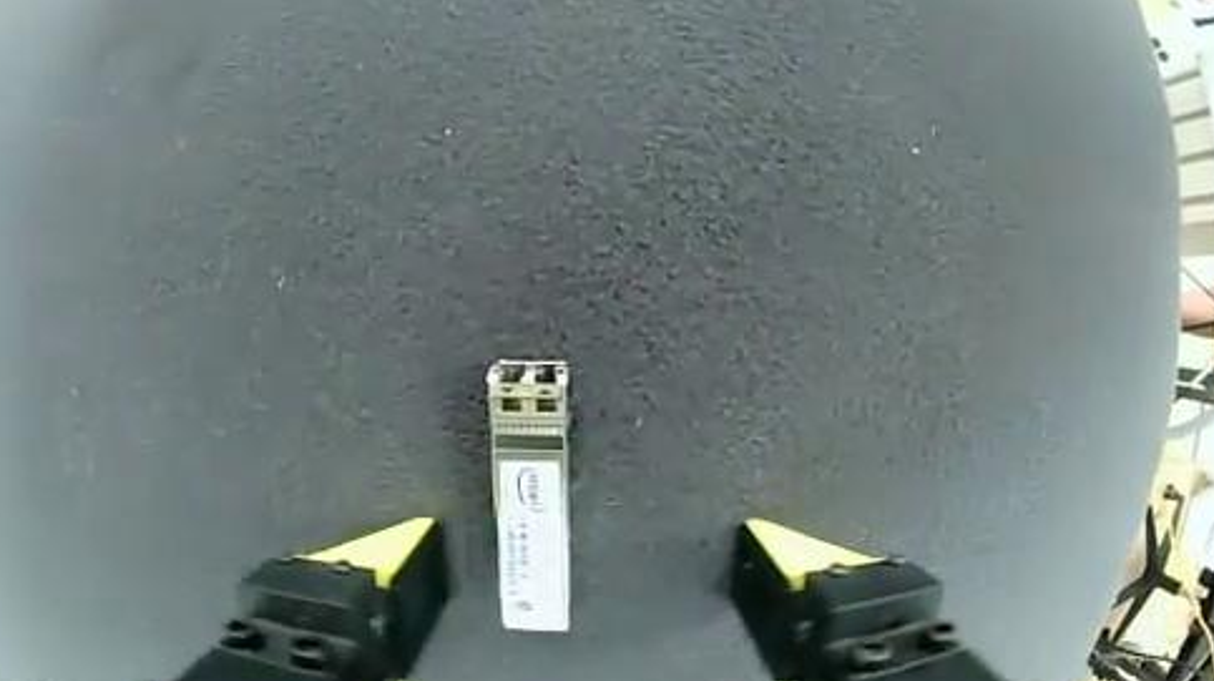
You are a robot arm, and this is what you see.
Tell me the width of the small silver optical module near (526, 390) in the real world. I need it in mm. That'd be about 13 mm.
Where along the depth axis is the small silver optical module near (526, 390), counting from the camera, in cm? Around 8.9 cm.
